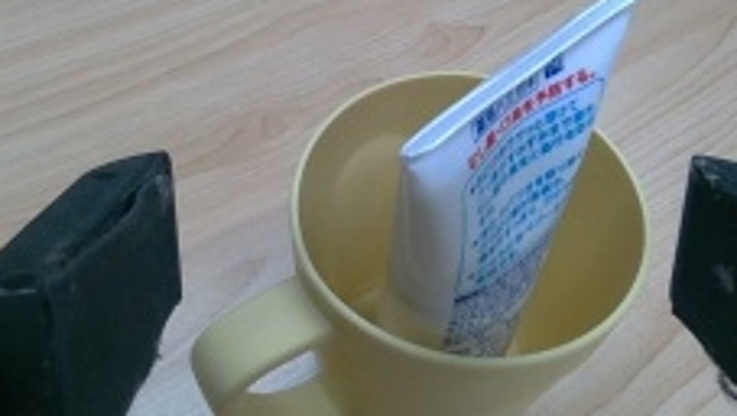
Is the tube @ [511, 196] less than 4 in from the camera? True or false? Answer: false
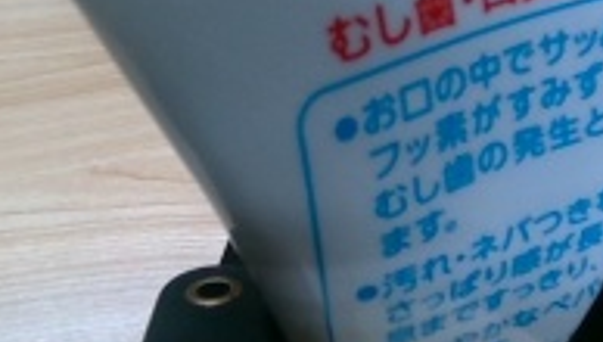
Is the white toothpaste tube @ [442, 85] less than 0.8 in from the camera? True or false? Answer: false
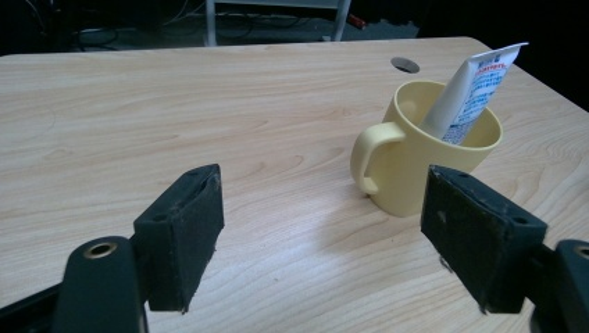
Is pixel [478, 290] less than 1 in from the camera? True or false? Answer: false
